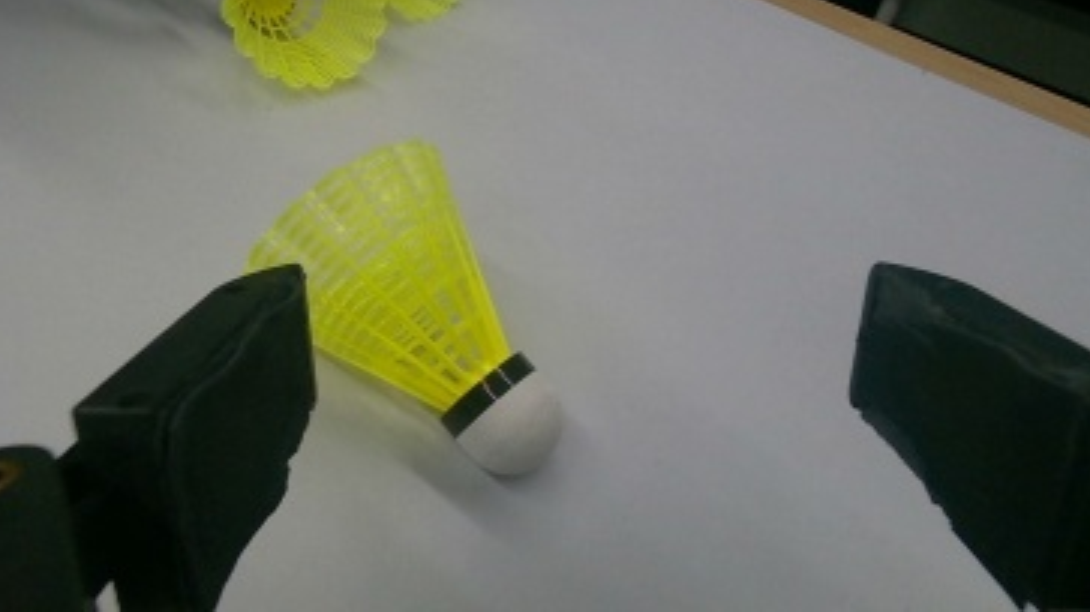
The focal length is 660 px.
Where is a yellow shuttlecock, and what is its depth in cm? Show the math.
Location: (373, 232)
Edge pixels: (328, 178), (453, 437)
Apparent span = sqrt((453 - 328)^2 + (437 - 178)^2) = 288 px
Physical span: about 6.7 cm
Depth = focal length * physical span / apparent span = 660 * 6.7 / 288 = 15.4 cm
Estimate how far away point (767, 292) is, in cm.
22.5
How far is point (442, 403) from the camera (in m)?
0.157
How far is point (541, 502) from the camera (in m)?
0.160
